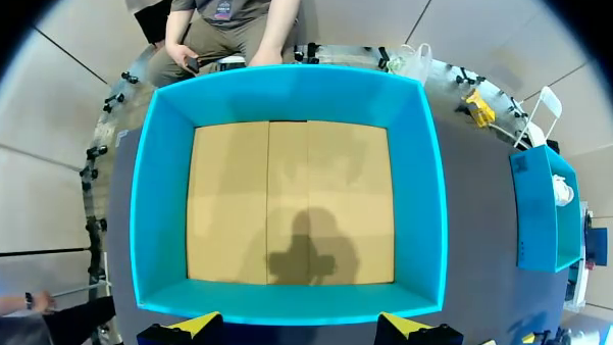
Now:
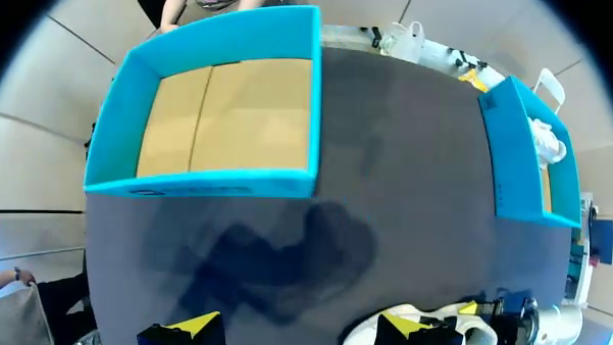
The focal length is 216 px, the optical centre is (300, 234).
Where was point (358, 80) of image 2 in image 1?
hidden
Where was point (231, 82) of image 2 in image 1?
[300, 149]
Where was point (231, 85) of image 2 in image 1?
[301, 154]
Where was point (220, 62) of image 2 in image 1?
[280, 119]
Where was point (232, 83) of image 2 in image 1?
[301, 151]
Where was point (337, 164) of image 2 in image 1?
hidden
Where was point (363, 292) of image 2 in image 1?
out of view
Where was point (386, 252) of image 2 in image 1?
[445, 318]
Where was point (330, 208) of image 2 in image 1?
hidden
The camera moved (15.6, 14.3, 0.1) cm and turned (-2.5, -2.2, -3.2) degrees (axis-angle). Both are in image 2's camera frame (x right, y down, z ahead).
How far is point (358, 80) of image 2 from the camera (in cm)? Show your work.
Same point in image 1: hidden, so can't triangulate
Depth by eye ≈ 32.5 cm
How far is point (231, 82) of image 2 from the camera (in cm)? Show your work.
Same point in image 1: (300, 149)
Lens distortion: too large to triangulate
Depth by eye ≈ 32.8 cm
